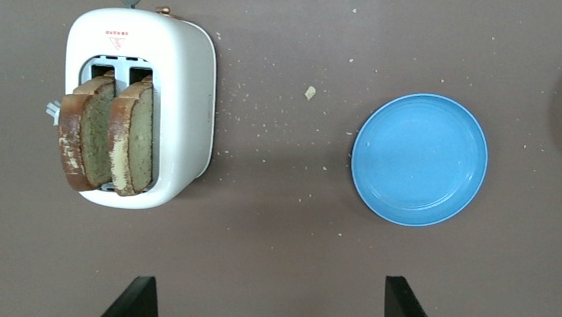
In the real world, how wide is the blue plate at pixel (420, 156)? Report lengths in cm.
19.8
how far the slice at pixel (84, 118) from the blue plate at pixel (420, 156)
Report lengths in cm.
44.5
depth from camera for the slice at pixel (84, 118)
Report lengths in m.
0.357
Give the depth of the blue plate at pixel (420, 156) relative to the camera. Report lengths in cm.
57.8
